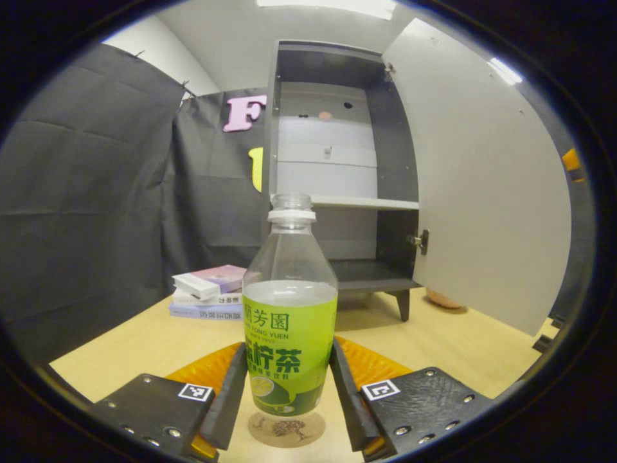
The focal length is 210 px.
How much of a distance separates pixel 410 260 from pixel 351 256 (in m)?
0.254

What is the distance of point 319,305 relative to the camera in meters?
0.102

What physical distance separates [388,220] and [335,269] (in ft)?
0.809

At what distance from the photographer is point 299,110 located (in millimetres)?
677

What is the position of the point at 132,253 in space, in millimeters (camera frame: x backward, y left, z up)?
(-667, 787, -111)

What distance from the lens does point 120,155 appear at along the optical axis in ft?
1.907

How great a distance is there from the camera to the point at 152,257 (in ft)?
2.581

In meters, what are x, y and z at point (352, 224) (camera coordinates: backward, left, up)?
(-0.694, -0.152, 0.026)

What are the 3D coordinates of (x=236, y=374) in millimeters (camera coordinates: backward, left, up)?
(-83, 37, -91)

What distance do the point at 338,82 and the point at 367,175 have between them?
20.29 inches

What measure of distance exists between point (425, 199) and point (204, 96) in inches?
62.47

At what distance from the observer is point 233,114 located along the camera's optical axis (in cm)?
106.7

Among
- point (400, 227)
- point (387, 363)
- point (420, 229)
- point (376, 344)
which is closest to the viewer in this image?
point (387, 363)

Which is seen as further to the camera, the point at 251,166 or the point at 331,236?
the point at 251,166

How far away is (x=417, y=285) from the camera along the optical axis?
1.400 feet

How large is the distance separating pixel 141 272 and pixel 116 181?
1.633ft

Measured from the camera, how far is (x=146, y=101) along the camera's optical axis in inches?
25.62

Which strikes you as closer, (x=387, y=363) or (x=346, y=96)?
(x=387, y=363)

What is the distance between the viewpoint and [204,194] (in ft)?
3.109

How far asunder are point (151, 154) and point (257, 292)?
119.1cm

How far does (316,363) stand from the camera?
0.099 m

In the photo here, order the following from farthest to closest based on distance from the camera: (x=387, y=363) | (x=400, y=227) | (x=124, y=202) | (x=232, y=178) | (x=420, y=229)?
(x=232, y=178), (x=124, y=202), (x=400, y=227), (x=420, y=229), (x=387, y=363)

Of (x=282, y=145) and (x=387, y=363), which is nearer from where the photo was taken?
(x=387, y=363)
